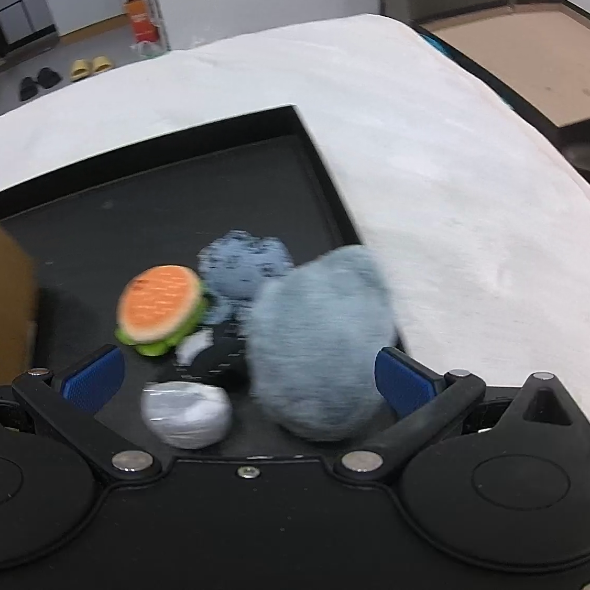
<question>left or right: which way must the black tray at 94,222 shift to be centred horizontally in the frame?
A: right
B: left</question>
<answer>A</answer>
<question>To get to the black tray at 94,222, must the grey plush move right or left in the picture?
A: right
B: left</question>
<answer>B</answer>
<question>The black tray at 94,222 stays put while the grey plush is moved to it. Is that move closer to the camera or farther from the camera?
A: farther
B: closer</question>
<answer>A</answer>
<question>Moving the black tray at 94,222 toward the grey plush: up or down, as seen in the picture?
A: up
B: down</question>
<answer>B</answer>
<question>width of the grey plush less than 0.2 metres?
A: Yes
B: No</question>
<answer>A</answer>
